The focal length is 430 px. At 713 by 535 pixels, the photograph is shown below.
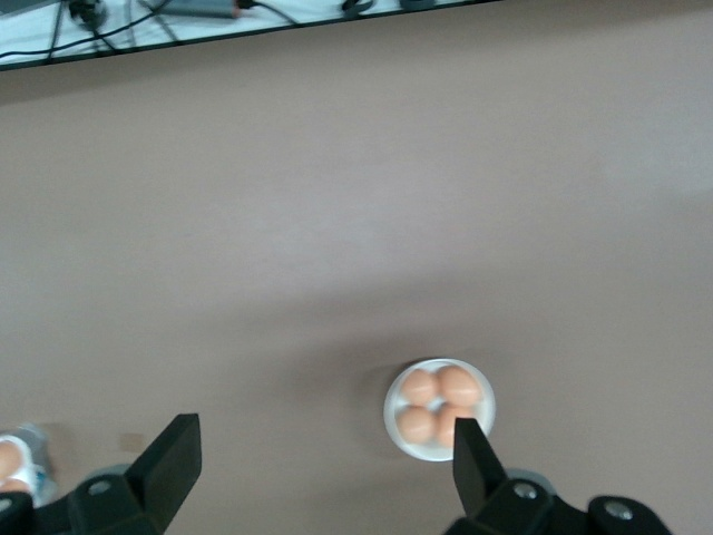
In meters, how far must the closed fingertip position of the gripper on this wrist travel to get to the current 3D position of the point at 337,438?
0.397

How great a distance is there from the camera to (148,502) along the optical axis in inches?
4.46

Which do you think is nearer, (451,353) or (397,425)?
(397,425)

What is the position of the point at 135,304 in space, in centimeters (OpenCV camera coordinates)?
(-26.9, 4.3, 51.4)

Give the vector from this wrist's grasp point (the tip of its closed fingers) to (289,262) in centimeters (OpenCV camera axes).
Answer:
(-7.4, -6.8, 35.7)

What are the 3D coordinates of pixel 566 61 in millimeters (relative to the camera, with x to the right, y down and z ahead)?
(255, -255, 526)

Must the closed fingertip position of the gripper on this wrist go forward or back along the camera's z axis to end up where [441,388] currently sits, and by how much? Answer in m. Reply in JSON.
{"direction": "forward", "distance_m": 0.332}

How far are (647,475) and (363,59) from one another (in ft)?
2.087

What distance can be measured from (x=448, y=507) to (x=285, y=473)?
0.210m

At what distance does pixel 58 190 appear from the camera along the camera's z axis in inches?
19.91

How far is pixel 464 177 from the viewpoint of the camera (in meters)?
0.526

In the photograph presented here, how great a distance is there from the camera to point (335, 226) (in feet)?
1.710

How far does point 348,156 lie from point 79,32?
344mm

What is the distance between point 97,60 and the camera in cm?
50.2

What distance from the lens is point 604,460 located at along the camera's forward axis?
548mm

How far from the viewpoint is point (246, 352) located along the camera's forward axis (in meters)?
0.523

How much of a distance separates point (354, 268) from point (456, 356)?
0.166m

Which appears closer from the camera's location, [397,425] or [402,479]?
[397,425]

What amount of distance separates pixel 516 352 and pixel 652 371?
0.181 metres

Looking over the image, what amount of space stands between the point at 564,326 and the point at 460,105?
0.303 m

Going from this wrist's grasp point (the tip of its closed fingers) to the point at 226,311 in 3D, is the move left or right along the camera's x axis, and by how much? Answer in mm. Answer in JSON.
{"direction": "left", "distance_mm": 149}

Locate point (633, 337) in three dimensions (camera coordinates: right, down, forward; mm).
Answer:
(349, 86, 544)

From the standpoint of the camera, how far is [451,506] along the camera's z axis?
0.542 metres

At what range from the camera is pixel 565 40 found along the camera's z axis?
0.525m
